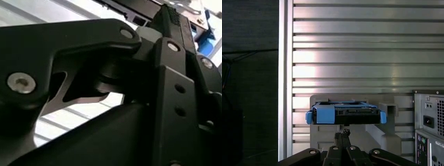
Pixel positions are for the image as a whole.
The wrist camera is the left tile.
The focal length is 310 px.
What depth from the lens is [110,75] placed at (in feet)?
0.36

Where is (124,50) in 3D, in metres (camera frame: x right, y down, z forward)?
(0.005, -0.011, 0.106)

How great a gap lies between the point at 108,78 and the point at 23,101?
0.04 m

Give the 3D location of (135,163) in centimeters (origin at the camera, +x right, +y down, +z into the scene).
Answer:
(0.6, 1.8, 7.3)

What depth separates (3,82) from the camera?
75 mm

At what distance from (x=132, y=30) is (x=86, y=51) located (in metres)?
0.03

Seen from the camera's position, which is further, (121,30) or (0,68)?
(121,30)

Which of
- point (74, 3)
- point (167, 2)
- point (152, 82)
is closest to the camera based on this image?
point (152, 82)

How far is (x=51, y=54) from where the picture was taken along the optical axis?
8.8 centimetres

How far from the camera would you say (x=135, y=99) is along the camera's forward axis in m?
0.11

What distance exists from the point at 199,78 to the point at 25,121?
61 millimetres

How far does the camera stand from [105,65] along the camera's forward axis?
109mm

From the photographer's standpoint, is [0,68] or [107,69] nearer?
[0,68]

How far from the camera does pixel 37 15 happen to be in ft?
1.27

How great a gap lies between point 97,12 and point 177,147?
317mm

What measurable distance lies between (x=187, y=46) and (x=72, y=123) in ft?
1.27

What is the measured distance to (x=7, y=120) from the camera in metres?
0.07

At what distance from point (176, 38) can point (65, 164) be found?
0.08 m

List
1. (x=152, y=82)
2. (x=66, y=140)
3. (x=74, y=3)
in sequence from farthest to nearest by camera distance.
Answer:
(x=74, y=3) → (x=152, y=82) → (x=66, y=140)

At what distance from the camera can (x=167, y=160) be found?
6.8cm

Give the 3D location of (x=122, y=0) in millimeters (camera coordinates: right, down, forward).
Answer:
(7, -52, 192)

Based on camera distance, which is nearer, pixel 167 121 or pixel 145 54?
pixel 167 121

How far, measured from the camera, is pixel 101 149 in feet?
0.24
